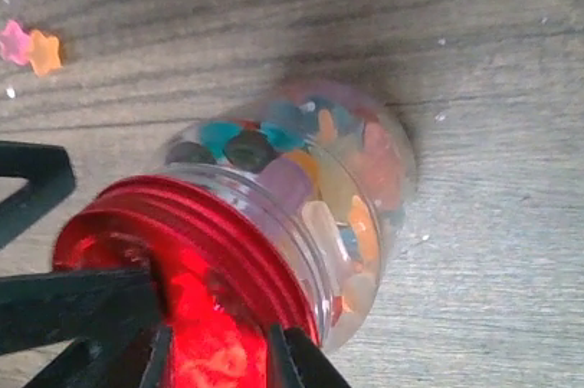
Operator: Comparing closeness to the camera, which of these claims is a mistake: the lid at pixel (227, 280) is nearer or the orange star at pixel (45, 46) is nearer?
Robot: the orange star is nearer
Operator: If someone looked at this image through the back of the sheet, on which side of the pink star at pixel (13, 39) would they see the lid, left or right?
Robot: left
Operator: Dragging both straight at the camera, does the jar reach it before the pink star at pixel (13, 39)?
Robot: yes
Operator: Tapping the jar on its right side as the camera sees it: will that move the jar away from the pink star at pixel (13, 39)?
Robot: no
Operator: In the camera view, which side of the orange star at pixel (45, 46), right or left, faces away from the gripper?
Robot: left
Operator: Which side edge of the image does the orange star at pixel (45, 46) manage to be nearer to than the lid, left or right?
Robot: left
